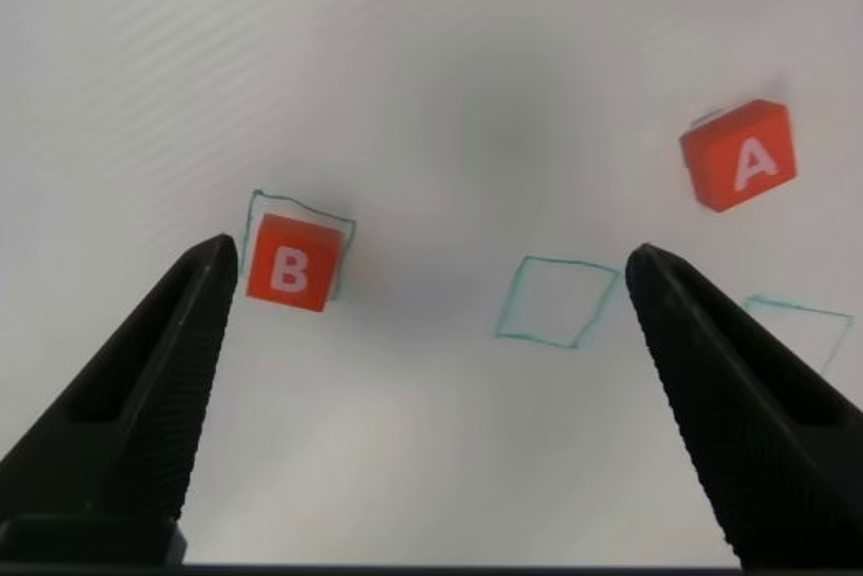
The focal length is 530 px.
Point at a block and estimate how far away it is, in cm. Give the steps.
Position in the image: (738, 151)
Opposite edges: (724, 116), (760, 192)
Size in pixels = sqrt((760 - 724)**2 + (192 - 116)**2) = 84 px
Real size ~ 3.1 cm
Depth = focal length * real size / size in pixels = 530 * 3.1 / 84 = 19.6 cm
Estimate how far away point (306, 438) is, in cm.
25.3
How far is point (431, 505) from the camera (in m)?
0.28
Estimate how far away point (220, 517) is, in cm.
27.3
